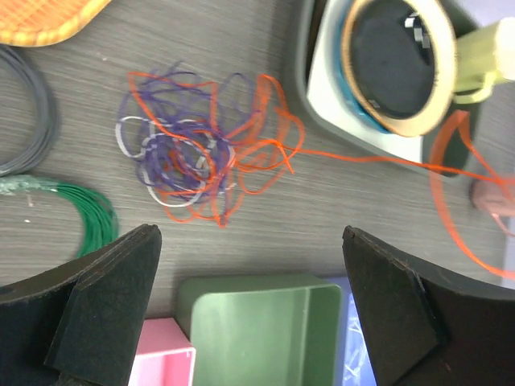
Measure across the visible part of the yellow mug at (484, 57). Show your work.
True size: about 9.6 cm
Edge pixels: (484, 27), (484, 99)
Size in pixels = 99 - 27 = 72 px
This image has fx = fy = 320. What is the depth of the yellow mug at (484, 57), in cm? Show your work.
Distance = focal length * true size / size in pixels = 320 * 9.6 / 72 = 42.7 cm
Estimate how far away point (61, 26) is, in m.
0.254
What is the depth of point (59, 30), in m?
0.253
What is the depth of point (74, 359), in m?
0.079
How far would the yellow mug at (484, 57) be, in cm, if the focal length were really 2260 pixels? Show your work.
Distance = focal length * true size / size in pixels = 2260 * 9.6 / 72 = 301.3 cm
